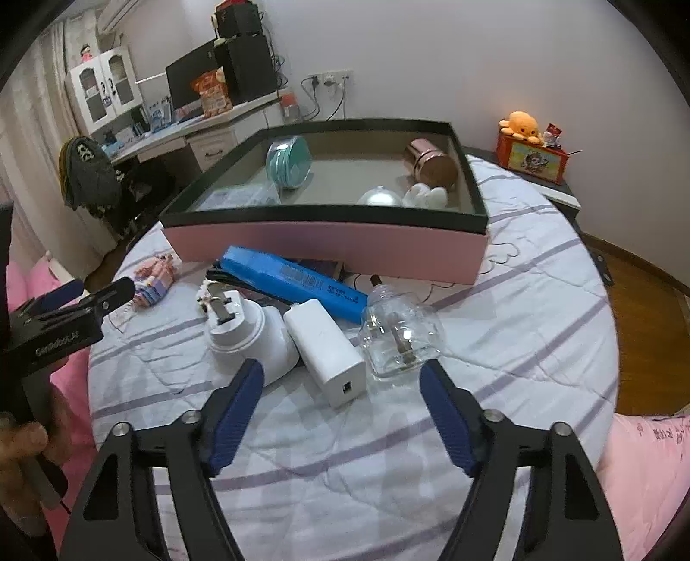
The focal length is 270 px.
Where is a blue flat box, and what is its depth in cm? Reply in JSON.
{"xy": [293, 280], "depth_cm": 16.6}
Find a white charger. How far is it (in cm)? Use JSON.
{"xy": [328, 350], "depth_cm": 12.5}
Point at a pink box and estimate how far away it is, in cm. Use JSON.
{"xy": [328, 247], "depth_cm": 19.0}
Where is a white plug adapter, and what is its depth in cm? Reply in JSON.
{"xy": [246, 332], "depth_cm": 12.9}
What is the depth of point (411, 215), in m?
0.156
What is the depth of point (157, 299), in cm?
21.2
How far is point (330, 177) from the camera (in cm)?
30.1
